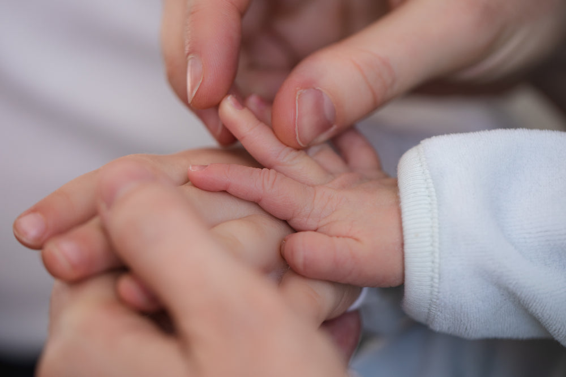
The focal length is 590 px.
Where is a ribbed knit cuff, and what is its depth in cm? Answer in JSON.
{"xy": [419, 235], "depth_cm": 15.7}
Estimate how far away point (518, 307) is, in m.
0.164
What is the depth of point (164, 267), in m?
0.115
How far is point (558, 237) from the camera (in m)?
0.156
